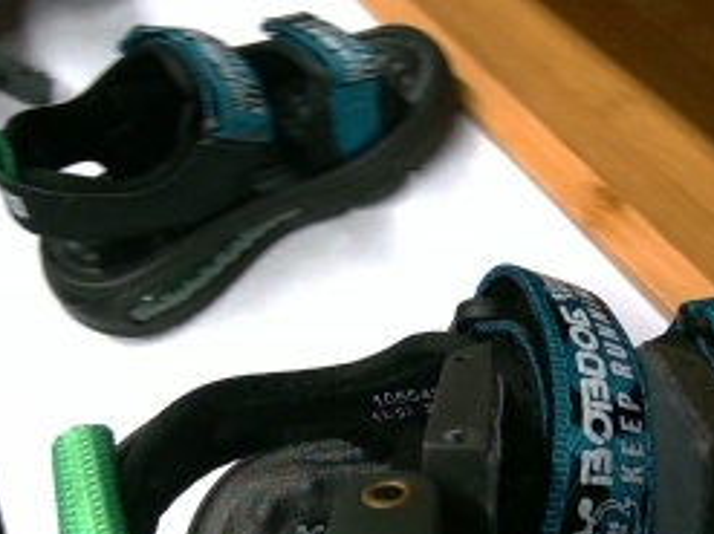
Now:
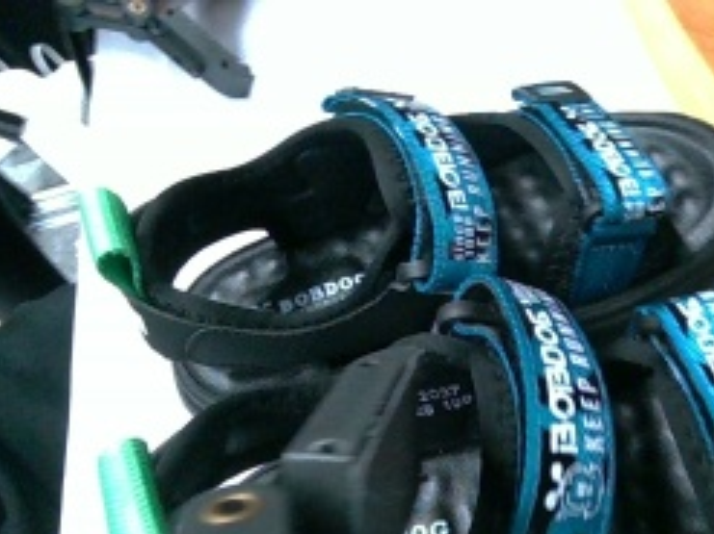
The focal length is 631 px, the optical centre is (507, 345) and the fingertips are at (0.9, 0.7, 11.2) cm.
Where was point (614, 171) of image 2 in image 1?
[335, 48]
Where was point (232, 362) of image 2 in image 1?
[95, 231]
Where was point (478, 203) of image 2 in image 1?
[244, 76]
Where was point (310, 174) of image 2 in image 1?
[125, 107]
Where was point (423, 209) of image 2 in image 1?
[207, 83]
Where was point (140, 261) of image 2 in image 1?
[11, 149]
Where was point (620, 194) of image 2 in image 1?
[342, 61]
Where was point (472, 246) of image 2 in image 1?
[246, 101]
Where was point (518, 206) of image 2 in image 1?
[283, 103]
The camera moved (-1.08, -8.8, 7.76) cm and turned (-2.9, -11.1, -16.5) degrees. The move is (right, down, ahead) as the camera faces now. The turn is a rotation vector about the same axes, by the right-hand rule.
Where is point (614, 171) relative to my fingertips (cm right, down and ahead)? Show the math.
In image 1: (335, 48)
Lens distortion: small
Corrected for the turn = (335, 48) rotated by (2.9, 11.1, 16.5) degrees = (552, -5)
Shift in y = -5 - 171 = -176 px
Pixels from centre = -5 - 345 = -350 px
Depth = (focal length * move down - pixels from centre * move ahead) / shift = (631 * (-8.8) - (-350) * 7.76) / (-176) = (-5552.8 - (-2716)) / (-176) = -2836.8 / (-176) = 16.1 cm
Right of the camera = (x - centre x) * depth / focal length = (614 - 507) * 16.1 / 631 = 2.7 cm
Down from the camera = (y - centre y) * depth / focal length = (171 - 345) * 16.1 / 631 = -4.4 cm
From the fingertips = (right, down, depth) - fingertips = (2.7, -4.4, 16.1) - (0.9, 0.7, 11.2) = (1.8, -5.1, 4.9) cm
Between the fingers? no
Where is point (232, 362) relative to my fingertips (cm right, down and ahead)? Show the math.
In image 1: (95, 231)
Lens distortion: small
Corrected for the turn = (95, 231) rotated by (2.9, 11.1, 16.5) degrees = (294, 123)
Shift in y = 123 - 362 = -239 px
Pixels from centre = 123 - 345 = -222 px
Depth = (focal length * move down - pixels from centre * move ahead) / shift = (631 * (-8.8) - (-222) * 7.76) / (-239) = (-5552.8 - (-1722.72)) / (-239) = -3830.08 / (-239) = 16.0 cm
Right of the camera = (x - centre x) * depth / focal length = (232 - 507) * 16.0 / 631 = -7.0 cm
Down from the camera = (y - centre y) * depth / focal length = (362 - 345) * 16.0 / 631 = 0.4 cm
From the fingertips = (right, down, depth) - fingertips = (-7.0, 0.4, 16.0) - (0.9, 0.7, 11.2) = (-7.9, -0.3, 4.8) cm
Between the fingers? no
